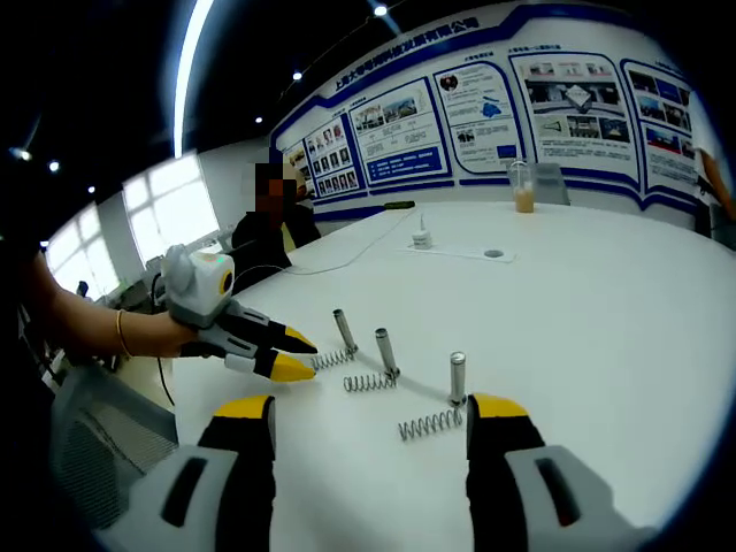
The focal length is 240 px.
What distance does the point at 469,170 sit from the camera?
6.423 ft

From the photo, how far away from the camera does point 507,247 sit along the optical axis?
45.4 cm

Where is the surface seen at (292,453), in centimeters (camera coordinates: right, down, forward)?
(-7.2, 15.3, 17.0)

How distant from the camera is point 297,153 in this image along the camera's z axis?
3637mm

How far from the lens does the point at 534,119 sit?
4.111 ft

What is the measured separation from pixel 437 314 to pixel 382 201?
9.340ft

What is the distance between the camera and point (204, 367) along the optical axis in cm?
31.7

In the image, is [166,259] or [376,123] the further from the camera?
[376,123]

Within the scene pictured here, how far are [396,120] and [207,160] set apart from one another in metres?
3.696

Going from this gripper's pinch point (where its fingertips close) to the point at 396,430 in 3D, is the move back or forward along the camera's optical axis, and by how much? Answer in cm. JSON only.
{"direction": "forward", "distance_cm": 5.3}

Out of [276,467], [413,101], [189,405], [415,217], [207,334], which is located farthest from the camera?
[413,101]

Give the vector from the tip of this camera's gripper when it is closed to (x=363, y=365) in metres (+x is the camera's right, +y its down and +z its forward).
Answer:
(-0.013, 0.030, 0.139)

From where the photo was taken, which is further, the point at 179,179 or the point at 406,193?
the point at 179,179

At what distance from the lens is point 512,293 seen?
0.310 m

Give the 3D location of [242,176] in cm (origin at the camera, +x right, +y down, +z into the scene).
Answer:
(-259.0, -214.9, 396.7)

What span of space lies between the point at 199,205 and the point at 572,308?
502.5 cm

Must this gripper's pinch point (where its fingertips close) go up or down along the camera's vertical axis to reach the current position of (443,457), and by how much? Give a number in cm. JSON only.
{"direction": "down", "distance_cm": 7.0}

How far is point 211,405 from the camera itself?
0.772ft

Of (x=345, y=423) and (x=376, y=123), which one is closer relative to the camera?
(x=345, y=423)

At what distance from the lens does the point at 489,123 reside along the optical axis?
5.099 feet

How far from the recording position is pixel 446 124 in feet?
6.012

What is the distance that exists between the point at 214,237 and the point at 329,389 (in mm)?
4718

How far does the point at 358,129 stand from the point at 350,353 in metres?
3.029

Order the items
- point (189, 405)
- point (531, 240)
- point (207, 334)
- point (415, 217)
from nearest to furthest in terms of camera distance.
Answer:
point (207, 334), point (189, 405), point (531, 240), point (415, 217)

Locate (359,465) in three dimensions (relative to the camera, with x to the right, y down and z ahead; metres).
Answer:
(-0.010, 0.145, 0.154)

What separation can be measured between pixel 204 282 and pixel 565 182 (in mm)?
2233

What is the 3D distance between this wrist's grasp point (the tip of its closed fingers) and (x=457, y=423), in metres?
0.094
